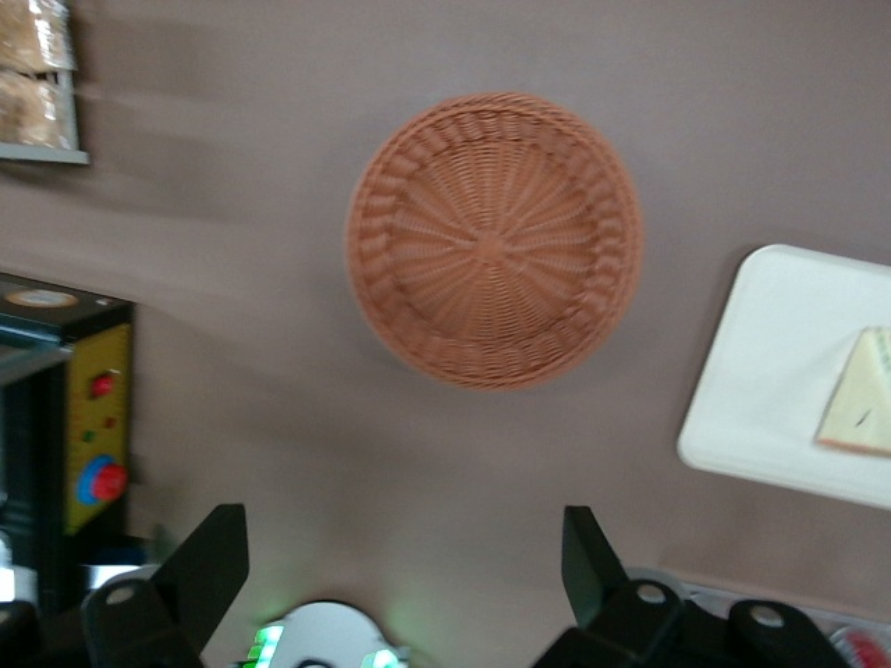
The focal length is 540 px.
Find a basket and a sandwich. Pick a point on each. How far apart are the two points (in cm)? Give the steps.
Basket: at (496, 258), depth ~ 57.8 cm
Sandwich: at (861, 412), depth ~ 61.0 cm
Gap in the image plane ~ 45.1 cm
Depth gap = 61.0 - 57.8 = 3.2 cm
Distance = sqrt(gap in the image plane**2 + depth gap**2) = sqrt(45.1**2 + 3.2**2) = 45.2 cm
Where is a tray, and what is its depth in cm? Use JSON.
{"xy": [766, 404], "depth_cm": 61.6}
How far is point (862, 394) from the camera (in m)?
0.604
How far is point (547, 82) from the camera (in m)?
0.540
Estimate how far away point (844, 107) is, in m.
0.528
